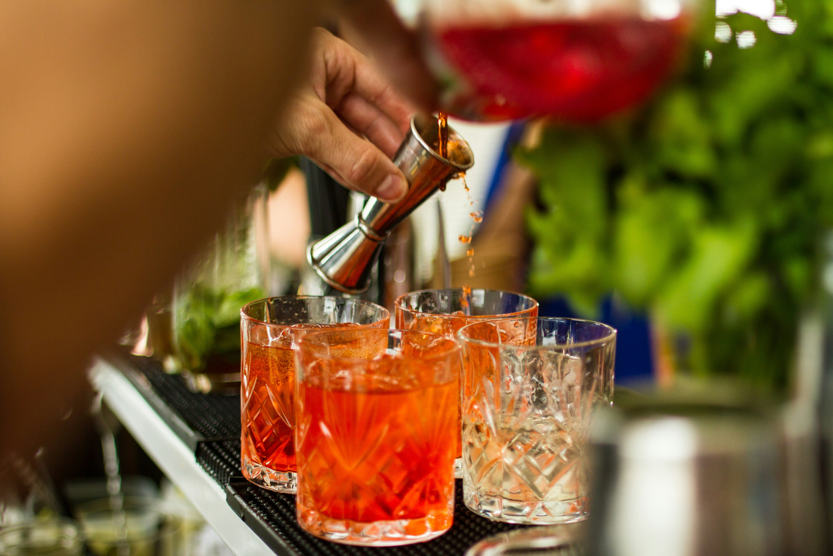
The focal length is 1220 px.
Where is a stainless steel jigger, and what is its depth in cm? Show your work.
Position in the image: (383, 217)
Endpoints: (325, 281), (453, 131)
Span in the image = √((453 − 325)² + (281 − 131)²) = 197 px
True span ≈ 11.3 cm
Depth = focal length × true span / span in the image = 1220 × 11.3 / 197 = 70.0 cm
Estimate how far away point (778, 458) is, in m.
0.451
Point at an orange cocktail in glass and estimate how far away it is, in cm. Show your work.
Position in the image: (376, 435)
Endpoints: (375, 545), (378, 330)
Span in the image = √((378 − 375)² + (545 − 330)²) = 215 px
True span ≈ 9.7 cm
Depth = focal length × true span / span in the image = 1220 × 9.7 / 215 = 55.0 cm
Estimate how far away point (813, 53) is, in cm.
48.6
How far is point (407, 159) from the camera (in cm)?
67.4
